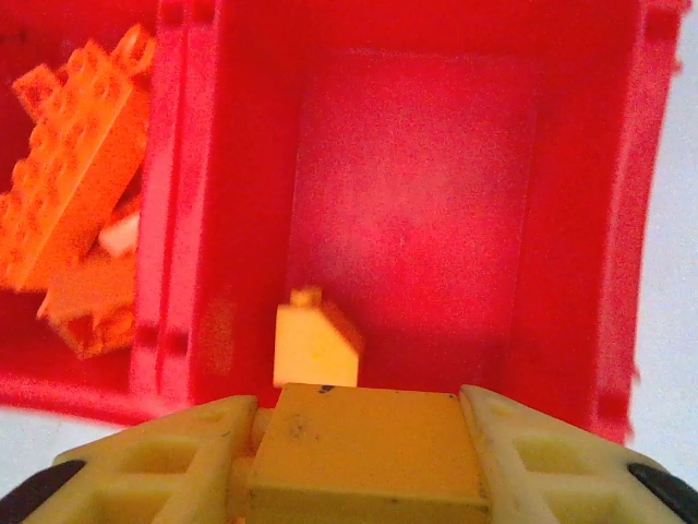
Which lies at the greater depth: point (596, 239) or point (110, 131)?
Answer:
point (110, 131)
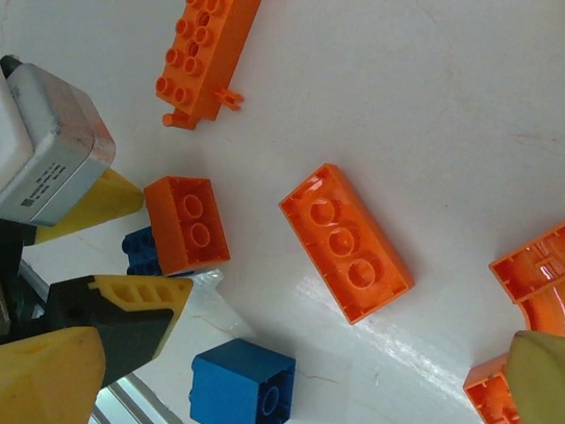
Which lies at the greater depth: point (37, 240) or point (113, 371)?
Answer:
point (37, 240)
